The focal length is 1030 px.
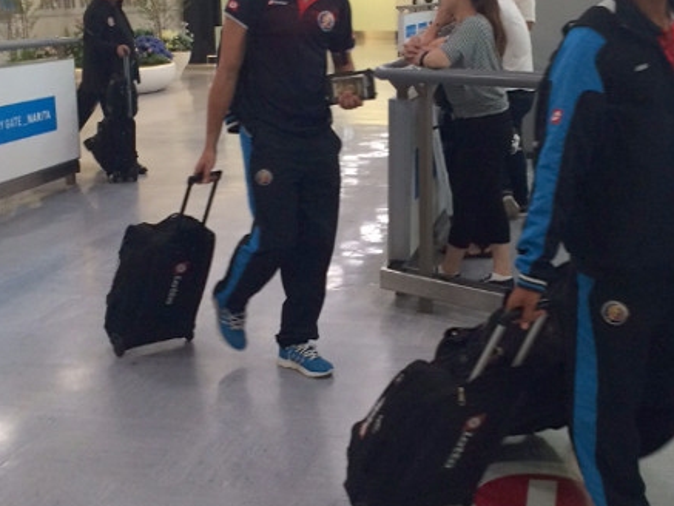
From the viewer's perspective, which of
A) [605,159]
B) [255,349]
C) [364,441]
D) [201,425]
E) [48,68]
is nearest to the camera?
[605,159]

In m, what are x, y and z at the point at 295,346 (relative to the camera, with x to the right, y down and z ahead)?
(-0.15, 0.34, 3.77)

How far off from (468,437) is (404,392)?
19 centimetres

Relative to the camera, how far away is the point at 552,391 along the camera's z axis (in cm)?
282

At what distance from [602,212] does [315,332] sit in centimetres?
176

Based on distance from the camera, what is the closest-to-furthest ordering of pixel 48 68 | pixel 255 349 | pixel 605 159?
1. pixel 605 159
2. pixel 255 349
3. pixel 48 68

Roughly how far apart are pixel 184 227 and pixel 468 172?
136cm

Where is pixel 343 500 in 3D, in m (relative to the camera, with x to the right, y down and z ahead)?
(0.02, 0.67, 2.79)

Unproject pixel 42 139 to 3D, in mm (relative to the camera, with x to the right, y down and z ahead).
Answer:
(-2038, -785, 7163)

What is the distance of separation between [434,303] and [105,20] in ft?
13.9

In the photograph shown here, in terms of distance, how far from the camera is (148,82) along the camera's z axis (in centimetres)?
1457

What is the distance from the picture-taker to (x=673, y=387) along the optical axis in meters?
2.32

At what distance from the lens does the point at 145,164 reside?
8435 millimetres

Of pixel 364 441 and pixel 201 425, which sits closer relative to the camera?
pixel 364 441

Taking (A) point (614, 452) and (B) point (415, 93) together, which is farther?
(B) point (415, 93)

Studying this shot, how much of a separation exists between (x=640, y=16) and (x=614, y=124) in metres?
0.23

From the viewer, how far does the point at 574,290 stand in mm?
2267

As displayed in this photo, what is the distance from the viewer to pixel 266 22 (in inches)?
134

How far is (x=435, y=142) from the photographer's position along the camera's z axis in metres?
4.75

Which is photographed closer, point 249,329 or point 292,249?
point 292,249

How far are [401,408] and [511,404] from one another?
0.28 m

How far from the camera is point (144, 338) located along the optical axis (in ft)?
12.9

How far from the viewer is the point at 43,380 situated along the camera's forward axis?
3747 millimetres
